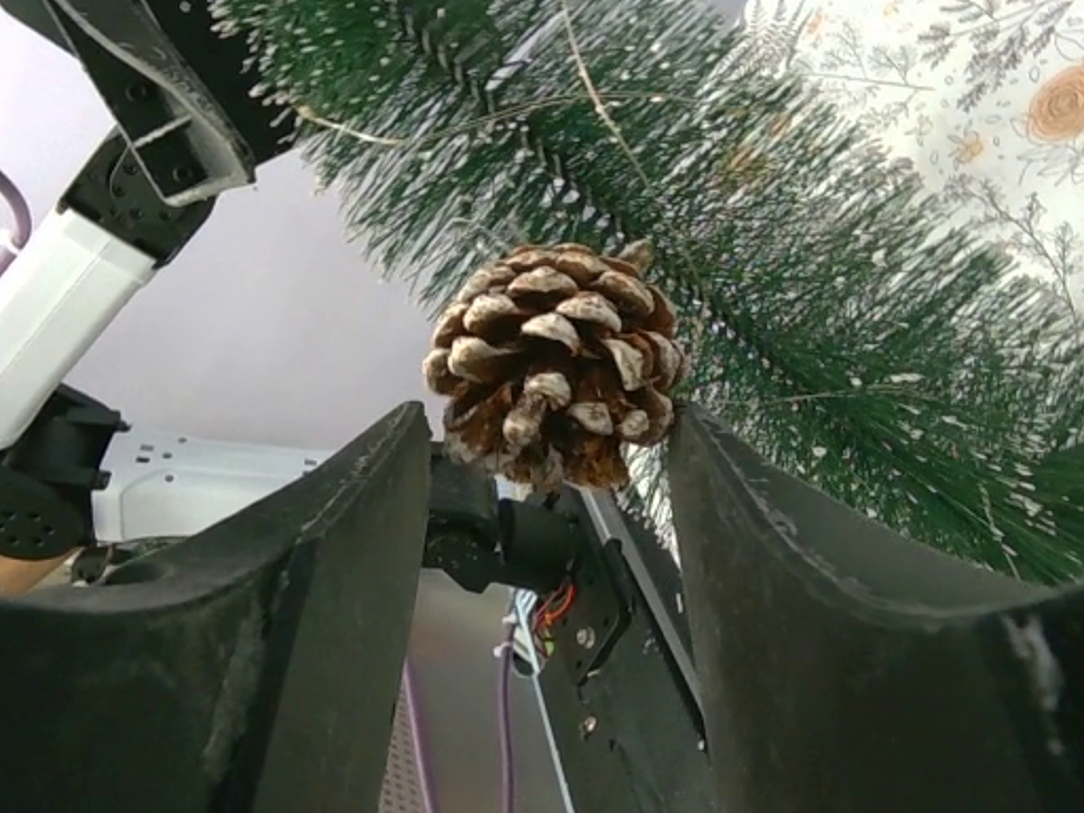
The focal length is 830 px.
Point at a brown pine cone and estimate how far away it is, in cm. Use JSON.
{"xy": [556, 360], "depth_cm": 13.7}
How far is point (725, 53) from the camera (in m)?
0.18
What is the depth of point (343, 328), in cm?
85.4
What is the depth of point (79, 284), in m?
0.43
